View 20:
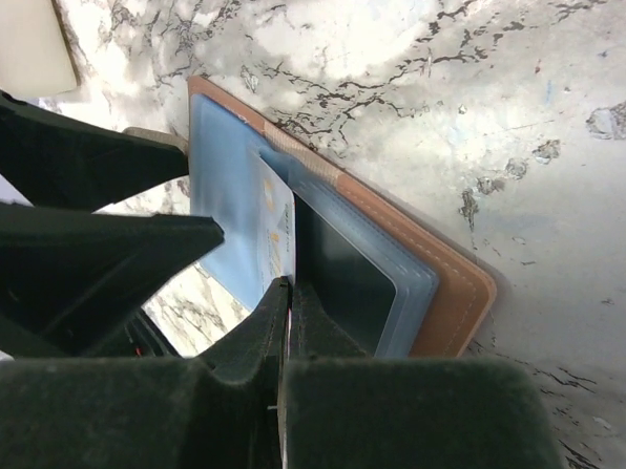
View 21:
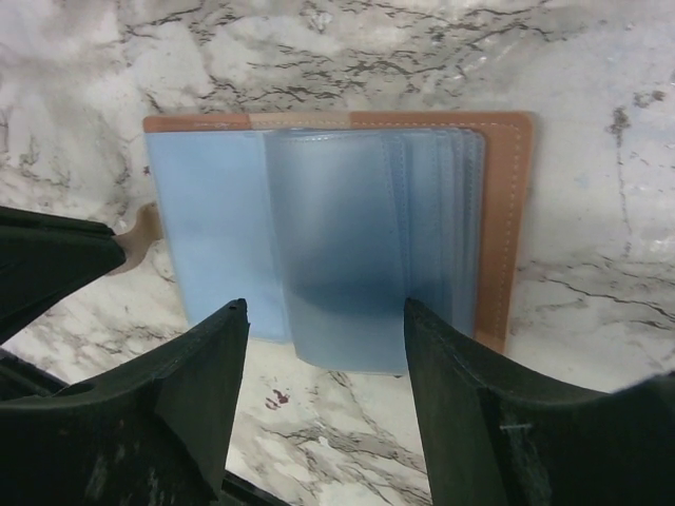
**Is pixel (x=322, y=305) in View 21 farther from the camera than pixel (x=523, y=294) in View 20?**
yep

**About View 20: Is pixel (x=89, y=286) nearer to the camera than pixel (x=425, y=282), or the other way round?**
pixel (x=425, y=282)

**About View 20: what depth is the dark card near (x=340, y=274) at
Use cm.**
13.8 cm

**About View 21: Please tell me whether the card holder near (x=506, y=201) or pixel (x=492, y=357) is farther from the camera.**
the card holder near (x=506, y=201)

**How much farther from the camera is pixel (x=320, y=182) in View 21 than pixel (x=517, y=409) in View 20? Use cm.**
11.3 cm

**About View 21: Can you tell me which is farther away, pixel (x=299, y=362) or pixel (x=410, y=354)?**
pixel (x=299, y=362)

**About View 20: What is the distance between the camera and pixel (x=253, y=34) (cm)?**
14.6 cm

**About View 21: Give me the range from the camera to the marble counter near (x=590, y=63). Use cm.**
11.0 cm

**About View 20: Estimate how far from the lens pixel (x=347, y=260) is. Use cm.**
13.4 cm

